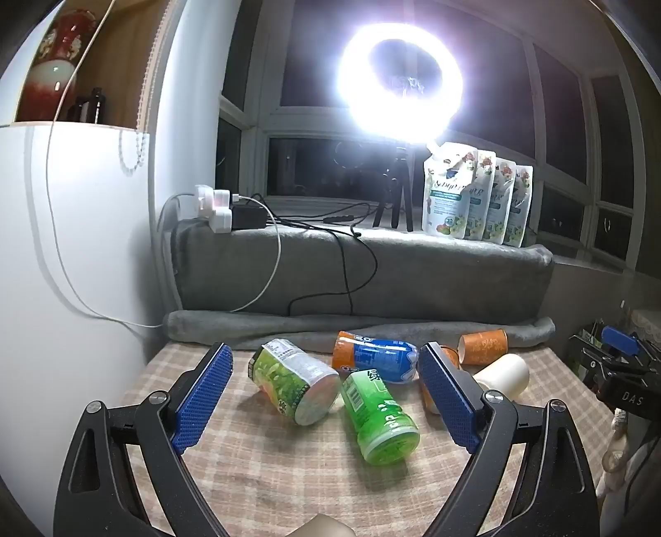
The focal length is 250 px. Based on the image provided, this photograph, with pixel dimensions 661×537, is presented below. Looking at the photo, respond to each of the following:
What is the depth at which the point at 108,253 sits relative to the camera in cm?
29.5

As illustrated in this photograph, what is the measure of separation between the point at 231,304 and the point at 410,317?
0.341 meters

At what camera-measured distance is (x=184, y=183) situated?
50.5 cm

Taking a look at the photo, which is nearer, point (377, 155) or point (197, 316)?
point (197, 316)

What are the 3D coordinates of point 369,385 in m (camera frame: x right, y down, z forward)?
(0.053, 0.135, 0.288)

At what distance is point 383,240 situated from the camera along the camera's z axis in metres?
0.423

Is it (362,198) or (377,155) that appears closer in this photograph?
(377,155)

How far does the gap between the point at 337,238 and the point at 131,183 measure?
38.5 centimetres

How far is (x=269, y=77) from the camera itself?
89.8 centimetres

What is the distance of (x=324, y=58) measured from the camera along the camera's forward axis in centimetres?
89.0

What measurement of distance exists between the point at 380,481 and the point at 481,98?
159.5cm

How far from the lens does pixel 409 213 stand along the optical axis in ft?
1.634

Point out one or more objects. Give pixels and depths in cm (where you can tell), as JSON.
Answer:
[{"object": "blue-and-orange cup", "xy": [374, 359], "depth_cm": 34.7}, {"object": "cream cup", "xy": [506, 374], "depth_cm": 27.0}, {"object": "white wall", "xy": [83, 248]}, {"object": "orange cup", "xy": [483, 346], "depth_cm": 36.7}]

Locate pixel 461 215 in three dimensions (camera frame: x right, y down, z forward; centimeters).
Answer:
(30.8, -13.5, 50.7)

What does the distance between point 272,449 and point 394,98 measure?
2.076 feet

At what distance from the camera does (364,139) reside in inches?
40.59

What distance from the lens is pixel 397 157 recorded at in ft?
1.557
